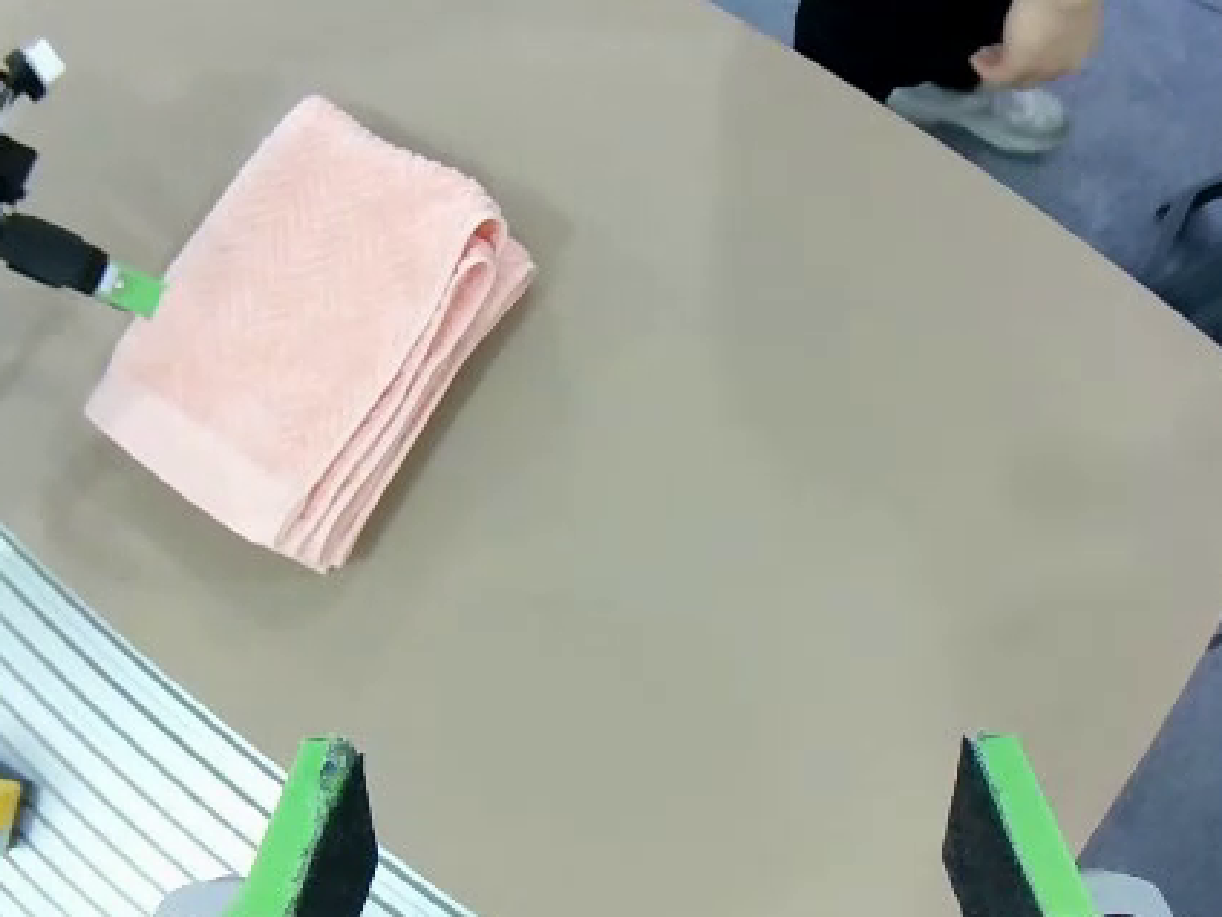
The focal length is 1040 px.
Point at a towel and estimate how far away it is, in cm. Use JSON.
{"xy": [347, 272], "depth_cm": 62.2}
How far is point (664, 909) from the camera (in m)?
0.633
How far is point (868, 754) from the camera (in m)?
0.638
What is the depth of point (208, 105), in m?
0.700
